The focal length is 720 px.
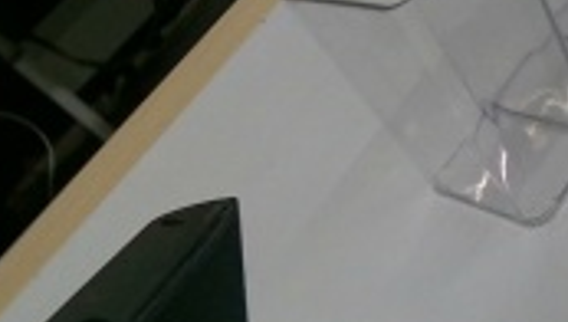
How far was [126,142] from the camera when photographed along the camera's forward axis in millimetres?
522

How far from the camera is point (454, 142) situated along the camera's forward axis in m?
0.236

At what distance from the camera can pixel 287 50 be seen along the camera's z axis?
1.394 feet

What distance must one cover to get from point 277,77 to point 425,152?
0.171 m

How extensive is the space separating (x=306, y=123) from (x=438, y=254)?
0.127 meters

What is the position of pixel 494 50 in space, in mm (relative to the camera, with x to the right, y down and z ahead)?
(60, -32, 202)

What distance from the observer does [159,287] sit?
0.280 ft

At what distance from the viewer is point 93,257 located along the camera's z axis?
41.0 centimetres

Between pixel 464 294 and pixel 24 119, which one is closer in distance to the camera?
pixel 464 294

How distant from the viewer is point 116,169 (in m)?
0.503

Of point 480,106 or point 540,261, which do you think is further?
point 540,261

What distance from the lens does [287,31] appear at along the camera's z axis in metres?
0.439

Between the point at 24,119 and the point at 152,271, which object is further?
the point at 24,119

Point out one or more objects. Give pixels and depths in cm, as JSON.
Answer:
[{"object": "organizer", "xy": [530, 44], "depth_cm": 21.0}]

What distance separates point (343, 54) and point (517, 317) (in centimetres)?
10.2

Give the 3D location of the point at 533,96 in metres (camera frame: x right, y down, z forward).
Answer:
(0.078, -0.021, 0.217)

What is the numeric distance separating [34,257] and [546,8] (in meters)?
0.381

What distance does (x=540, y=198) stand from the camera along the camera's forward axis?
0.778 ft
